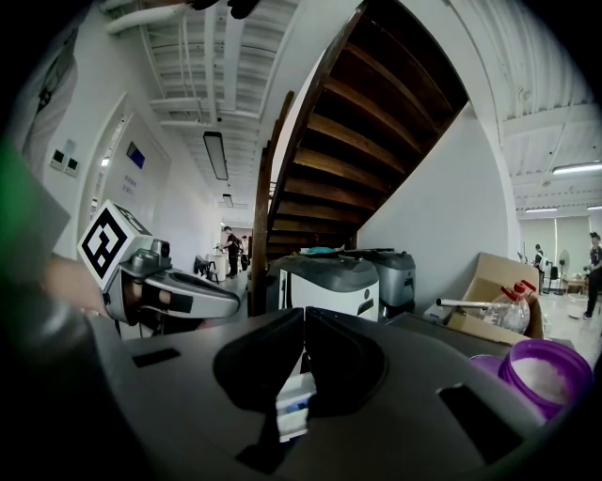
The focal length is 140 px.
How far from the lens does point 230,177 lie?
2788 millimetres

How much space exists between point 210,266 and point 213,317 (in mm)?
3546

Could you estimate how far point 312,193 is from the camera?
4.218 feet

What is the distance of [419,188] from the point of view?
1.17 m

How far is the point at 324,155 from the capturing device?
1.07 metres

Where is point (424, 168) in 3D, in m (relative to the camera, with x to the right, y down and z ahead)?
(1.204, -0.710, 1.095)

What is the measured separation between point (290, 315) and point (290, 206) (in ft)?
4.54

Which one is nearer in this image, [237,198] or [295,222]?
[295,222]

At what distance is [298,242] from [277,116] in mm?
1460

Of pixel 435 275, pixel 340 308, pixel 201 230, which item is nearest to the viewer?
pixel 340 308

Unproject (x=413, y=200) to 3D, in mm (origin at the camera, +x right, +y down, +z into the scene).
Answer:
(1125, -400, 1243)

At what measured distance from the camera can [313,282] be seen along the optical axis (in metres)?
0.59

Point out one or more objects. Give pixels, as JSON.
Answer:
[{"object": "drawer", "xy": [294, 406]}, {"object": "tub", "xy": [546, 372]}]

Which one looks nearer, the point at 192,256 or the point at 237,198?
the point at 192,256

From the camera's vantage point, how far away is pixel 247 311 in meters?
2.04

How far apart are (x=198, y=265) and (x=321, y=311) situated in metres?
3.42

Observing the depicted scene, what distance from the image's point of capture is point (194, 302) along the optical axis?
11.3 centimetres

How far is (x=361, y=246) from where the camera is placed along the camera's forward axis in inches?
74.55
